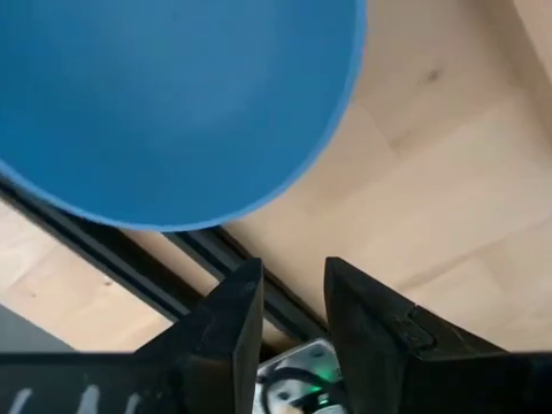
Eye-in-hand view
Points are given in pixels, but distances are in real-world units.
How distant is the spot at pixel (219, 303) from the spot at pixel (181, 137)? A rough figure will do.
Approximately 11 cm
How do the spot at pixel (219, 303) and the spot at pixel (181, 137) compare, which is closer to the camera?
The spot at pixel (219, 303)
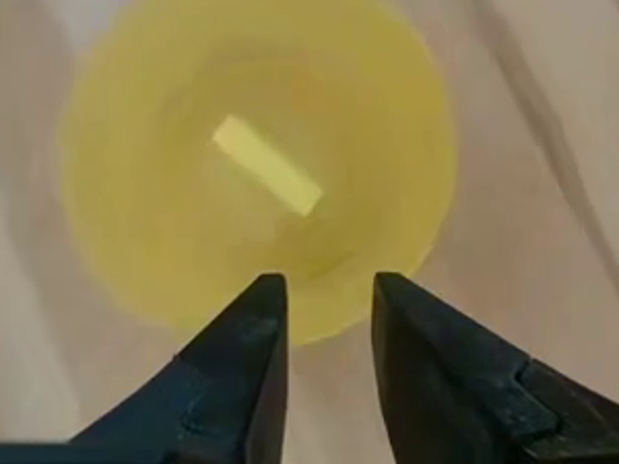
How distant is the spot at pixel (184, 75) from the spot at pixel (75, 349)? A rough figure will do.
Approximately 11 cm
